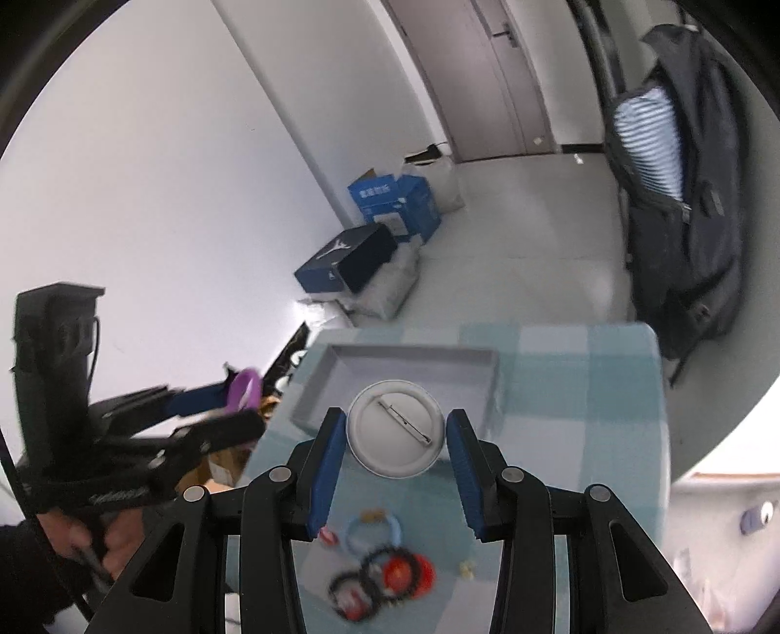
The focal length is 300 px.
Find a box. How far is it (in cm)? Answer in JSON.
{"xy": [345, 265], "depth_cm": 99.7}
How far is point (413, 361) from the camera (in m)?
0.289
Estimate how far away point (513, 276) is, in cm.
100.8
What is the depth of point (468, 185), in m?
1.720
